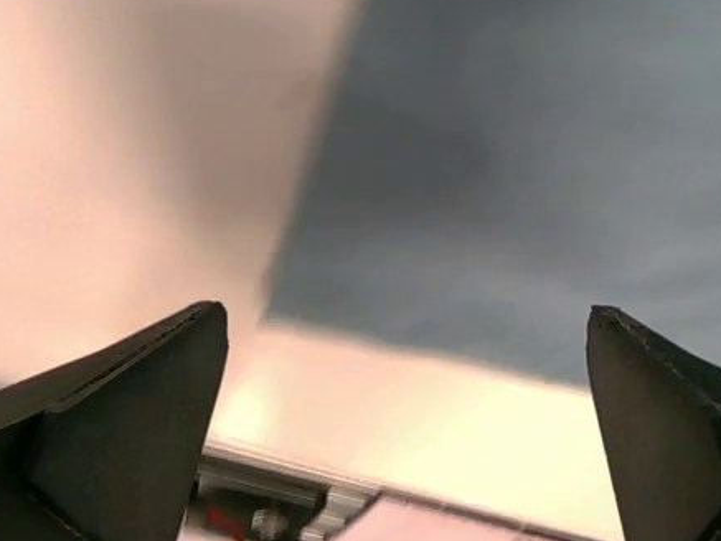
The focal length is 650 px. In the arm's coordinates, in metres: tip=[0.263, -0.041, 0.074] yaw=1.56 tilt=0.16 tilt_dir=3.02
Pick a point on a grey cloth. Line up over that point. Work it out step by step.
Grey cloth: at (657, 78)
Where the gripper would land: (406, 160)
Error right in the image ~ 0.069 m
Error up in the image ~ 0.030 m
Image right, in the arm's axes = (cos(yaw), sin(yaw)) = (cos(1.56), sin(1.56)) = (0.011, 1.000)
Image up, in the arm's axes = (-sin(yaw), cos(yaw)) = (-1.000, 0.011)
Move = error right * image right + error up * image up = 0.069 * (0.011, 1.000) + 0.030 * (-1.000, 0.011) = (-0.029, 0.069) m
Target = tip + move = (0.263, -0.041) + (-0.029, 0.069) = (0.234, 0.028) m
Distance to move = sqrt((-0.029)**2 + 0.069**2) = 0.075 m
Lined up already (within 0.02 m)? 0.075 >= 0.02, so no
